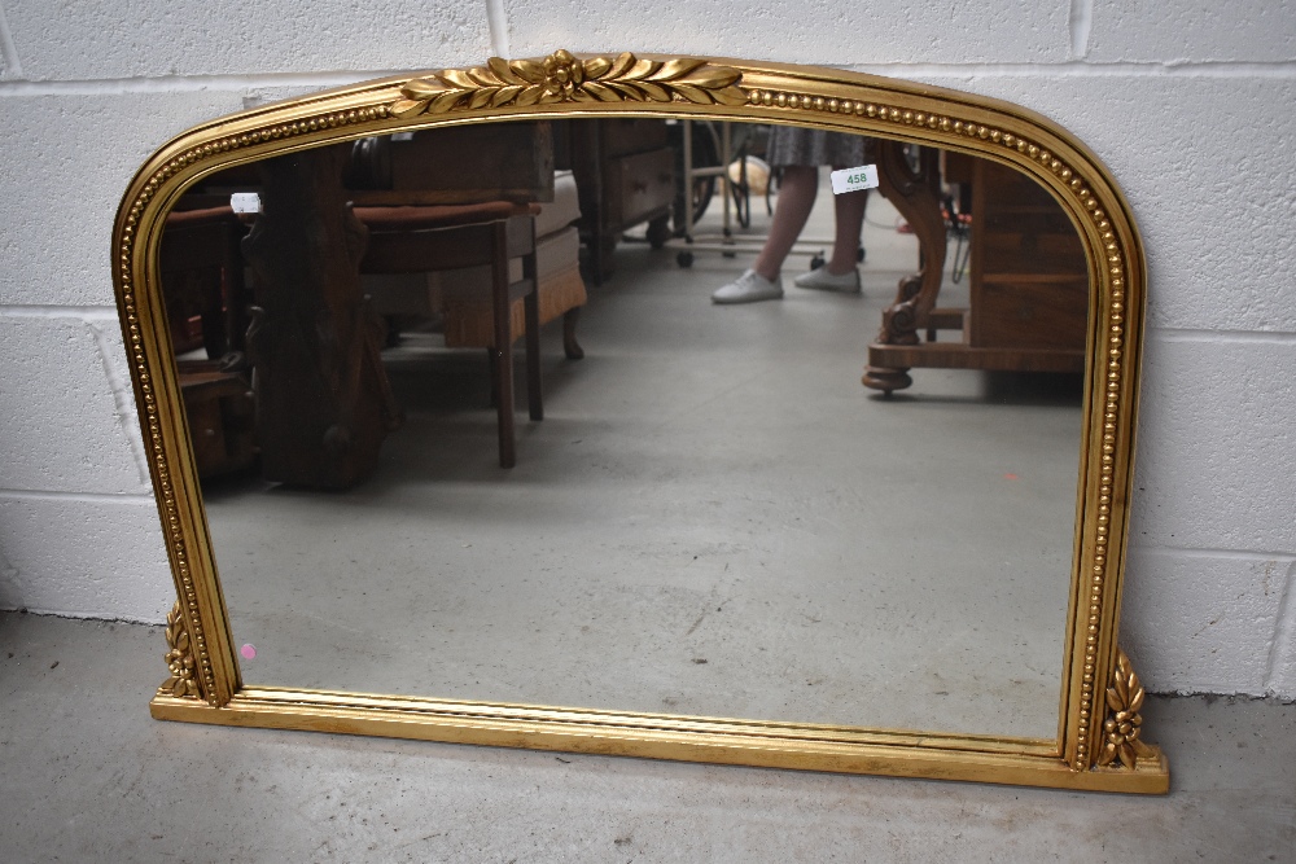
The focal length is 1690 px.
Query: Quick question, how long is the ornate gold frame?
Result: Around 1.12m
Query: What is the longest dimension of the mirror glass?
Result: Around 1.04m
Query: Could you tell me how long the flat mirror base rail is in the real world?
Result: Around 1.19m
Query: Give an estimate of the distance between the ornate gold frame seen at (665, 735) and the flat mirror base rail seen at (670, 741).
Result: Around 0.01m
